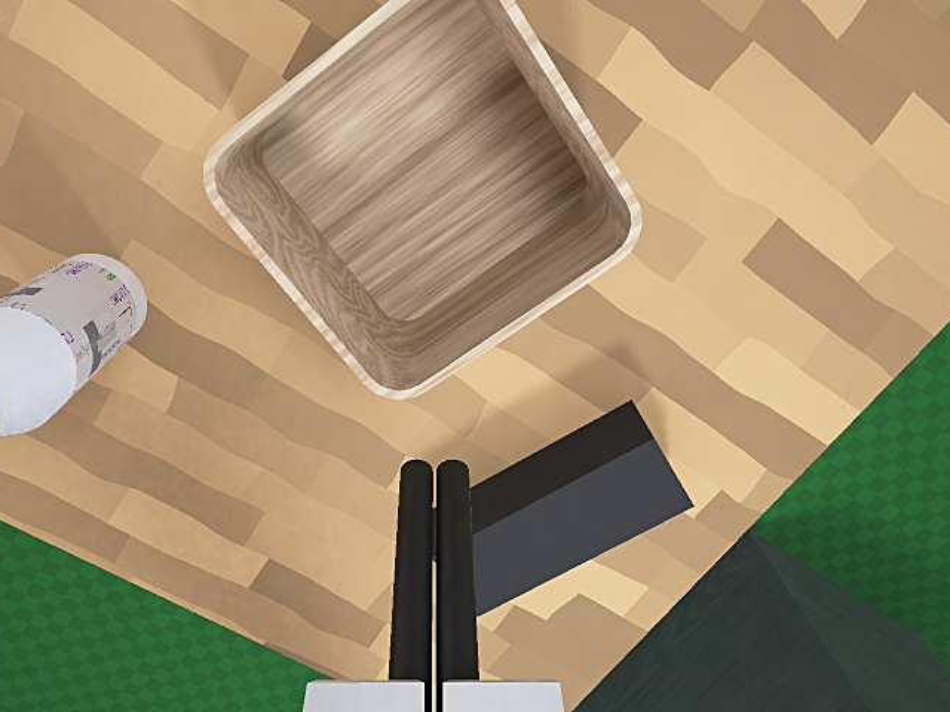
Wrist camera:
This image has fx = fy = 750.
Question: Robot self-check: advance 14 inches in gripper direction; still short of the block? (Y/N)
Answer: N

Question: is it lined up with the bin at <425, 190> within 0.5 inches or not
(Y/N)
Answer: N

Question: Going 2.4 inches along the direction the fingers point: short of the bottle still? (Y/N)
Answer: Y

Question: What is the projected distance from the fingertips to the bin along the approach direction?
Answer: The bin: 8.9 inches.

Question: The bottle, left of the hand or right of it?
Answer: I'm going with left.

Question: distance from camera to the spot at <854, 123>?
Answer: Somewhere near 14.0 inches.

Question: Side of the spot at <128, 70> with respect to the end effector: left or right?
Answer: The spot at <128, 70>? left.

